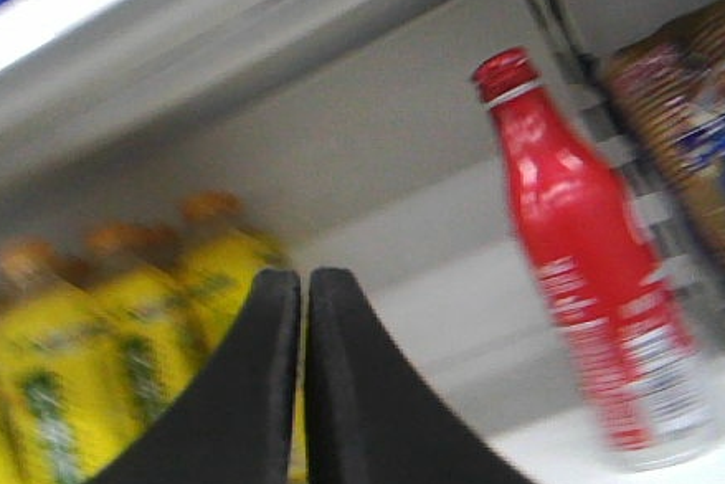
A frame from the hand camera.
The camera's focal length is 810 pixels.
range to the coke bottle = 36.1 cm.
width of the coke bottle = 5.1 cm.
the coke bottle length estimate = 18.0 cm.
